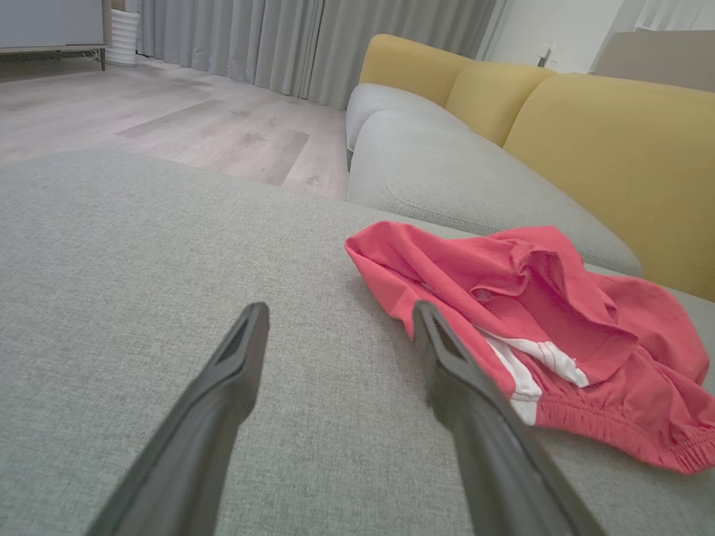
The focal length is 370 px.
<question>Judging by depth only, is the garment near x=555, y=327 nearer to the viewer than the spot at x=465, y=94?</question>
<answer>Yes.</answer>
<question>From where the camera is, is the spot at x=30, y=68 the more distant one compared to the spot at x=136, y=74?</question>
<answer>No.</answer>
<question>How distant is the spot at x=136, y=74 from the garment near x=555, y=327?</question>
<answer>3.15 meters or so.</answer>
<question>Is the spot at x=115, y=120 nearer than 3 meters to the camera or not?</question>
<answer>Yes.</answer>
